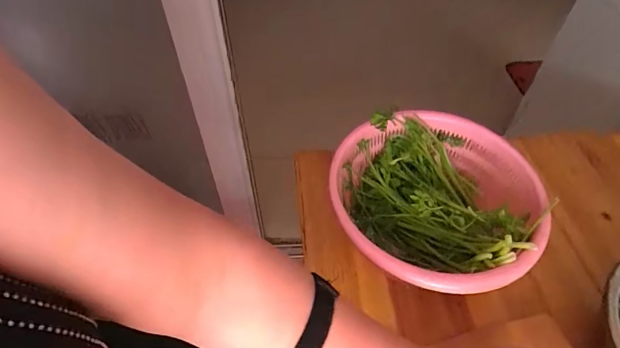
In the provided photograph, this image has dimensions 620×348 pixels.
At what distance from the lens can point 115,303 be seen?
21.5 cm

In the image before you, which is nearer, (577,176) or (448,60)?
(577,176)

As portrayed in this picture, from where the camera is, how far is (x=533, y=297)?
1.640 feet

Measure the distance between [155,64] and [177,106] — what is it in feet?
0.267

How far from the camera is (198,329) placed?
263 millimetres

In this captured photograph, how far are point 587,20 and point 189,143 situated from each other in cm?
101.5

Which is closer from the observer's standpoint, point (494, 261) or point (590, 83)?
point (494, 261)

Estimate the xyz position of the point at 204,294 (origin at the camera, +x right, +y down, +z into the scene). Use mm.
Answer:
(-68, 77, 247)

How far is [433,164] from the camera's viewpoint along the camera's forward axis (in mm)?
533

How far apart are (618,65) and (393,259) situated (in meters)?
0.974

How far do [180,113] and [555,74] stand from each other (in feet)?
3.450

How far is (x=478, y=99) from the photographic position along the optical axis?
4.131ft

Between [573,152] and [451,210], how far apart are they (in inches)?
12.11

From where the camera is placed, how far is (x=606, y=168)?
62.2cm

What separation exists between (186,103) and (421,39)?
0.596 metres

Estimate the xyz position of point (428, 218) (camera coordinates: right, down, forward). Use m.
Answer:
(0.149, 0.056, 0.482)

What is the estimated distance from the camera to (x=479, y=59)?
107.2 centimetres

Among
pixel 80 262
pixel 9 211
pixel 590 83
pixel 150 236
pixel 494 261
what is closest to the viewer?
pixel 9 211

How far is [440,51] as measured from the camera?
101.2 centimetres

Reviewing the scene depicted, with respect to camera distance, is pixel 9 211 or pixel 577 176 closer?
pixel 9 211

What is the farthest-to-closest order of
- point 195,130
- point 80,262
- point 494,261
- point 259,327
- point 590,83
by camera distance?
point 590,83 → point 195,130 → point 494,261 → point 259,327 → point 80,262

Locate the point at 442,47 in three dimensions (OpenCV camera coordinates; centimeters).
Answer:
(33.8, -32.4, 98.4)

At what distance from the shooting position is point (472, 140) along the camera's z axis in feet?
1.735
